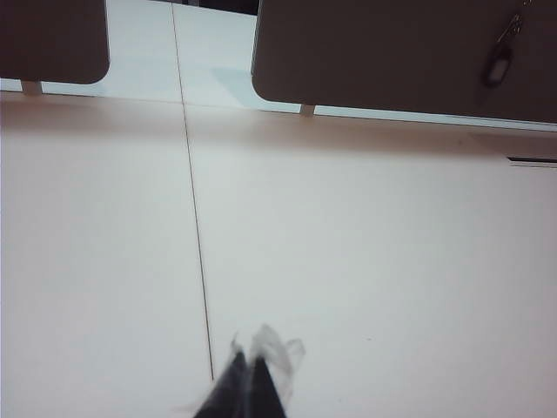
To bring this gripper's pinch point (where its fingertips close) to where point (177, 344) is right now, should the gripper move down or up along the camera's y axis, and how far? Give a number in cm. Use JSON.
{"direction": "down", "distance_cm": 5.7}

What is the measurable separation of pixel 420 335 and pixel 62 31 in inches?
21.36

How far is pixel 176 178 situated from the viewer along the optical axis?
0.446 m

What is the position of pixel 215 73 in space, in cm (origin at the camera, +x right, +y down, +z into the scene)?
(-13.3, -25.7, 74.5)

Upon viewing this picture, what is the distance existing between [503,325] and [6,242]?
1.409 feet

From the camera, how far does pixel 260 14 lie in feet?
1.779

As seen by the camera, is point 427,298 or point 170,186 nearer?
point 427,298

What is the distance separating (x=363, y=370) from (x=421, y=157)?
1.329ft

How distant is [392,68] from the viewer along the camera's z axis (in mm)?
631

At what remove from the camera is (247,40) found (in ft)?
3.227

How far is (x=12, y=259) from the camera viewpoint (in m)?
0.314

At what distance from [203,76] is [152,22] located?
35.2cm

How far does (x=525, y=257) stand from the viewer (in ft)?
1.447

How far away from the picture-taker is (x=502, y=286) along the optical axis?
0.392 meters

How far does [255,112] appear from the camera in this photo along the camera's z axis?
0.632 m

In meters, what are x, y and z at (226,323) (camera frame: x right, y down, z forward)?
(-0.045, 0.086, 0.300)

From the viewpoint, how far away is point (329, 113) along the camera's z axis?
68.5 centimetres

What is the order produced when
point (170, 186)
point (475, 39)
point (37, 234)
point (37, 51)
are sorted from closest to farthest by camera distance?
1. point (37, 234)
2. point (170, 186)
3. point (37, 51)
4. point (475, 39)

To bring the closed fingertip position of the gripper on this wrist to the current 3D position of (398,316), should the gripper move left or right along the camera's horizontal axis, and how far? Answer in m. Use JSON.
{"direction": "right", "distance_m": 0.105}

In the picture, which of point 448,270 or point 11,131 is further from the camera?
point 11,131

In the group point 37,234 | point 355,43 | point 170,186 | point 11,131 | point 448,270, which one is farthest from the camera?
point 355,43

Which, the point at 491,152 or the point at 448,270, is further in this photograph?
the point at 491,152

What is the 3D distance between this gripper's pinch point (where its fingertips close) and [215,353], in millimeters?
198

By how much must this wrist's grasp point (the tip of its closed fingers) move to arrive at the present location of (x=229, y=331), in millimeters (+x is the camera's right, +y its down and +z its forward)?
(-33, 52, 200)

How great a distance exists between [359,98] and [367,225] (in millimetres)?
295

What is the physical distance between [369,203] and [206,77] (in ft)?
1.366

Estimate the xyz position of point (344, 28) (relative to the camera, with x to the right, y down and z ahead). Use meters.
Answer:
(0.084, -0.264, 0.575)
